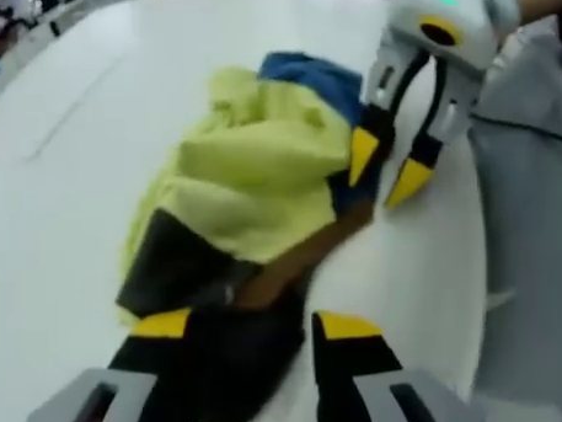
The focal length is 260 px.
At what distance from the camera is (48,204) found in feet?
0.703

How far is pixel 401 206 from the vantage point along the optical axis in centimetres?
21.6

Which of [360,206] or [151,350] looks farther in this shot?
[360,206]

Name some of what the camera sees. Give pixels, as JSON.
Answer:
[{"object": "round white desk", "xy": [21, 235]}]

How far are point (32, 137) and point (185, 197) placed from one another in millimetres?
398

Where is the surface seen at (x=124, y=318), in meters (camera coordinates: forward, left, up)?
(0.161, 0.116, -0.083)

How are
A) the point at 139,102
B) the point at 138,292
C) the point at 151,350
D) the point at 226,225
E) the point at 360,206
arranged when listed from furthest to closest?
the point at 139,102 > the point at 360,206 > the point at 226,225 > the point at 138,292 > the point at 151,350

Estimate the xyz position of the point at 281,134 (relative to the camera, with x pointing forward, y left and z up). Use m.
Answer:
(0.180, -0.001, 0.054)

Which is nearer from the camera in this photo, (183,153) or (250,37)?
(183,153)

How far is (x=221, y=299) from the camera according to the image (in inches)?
4.98

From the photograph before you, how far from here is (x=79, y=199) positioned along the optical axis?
0.217 m

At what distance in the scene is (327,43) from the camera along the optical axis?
0.347 meters

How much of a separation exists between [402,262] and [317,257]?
7.3 cm

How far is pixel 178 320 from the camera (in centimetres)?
8.8

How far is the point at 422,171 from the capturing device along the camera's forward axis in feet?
0.570

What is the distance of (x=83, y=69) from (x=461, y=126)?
61.5cm

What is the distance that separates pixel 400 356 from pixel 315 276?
0.093 meters

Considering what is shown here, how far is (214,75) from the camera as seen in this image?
0.934ft
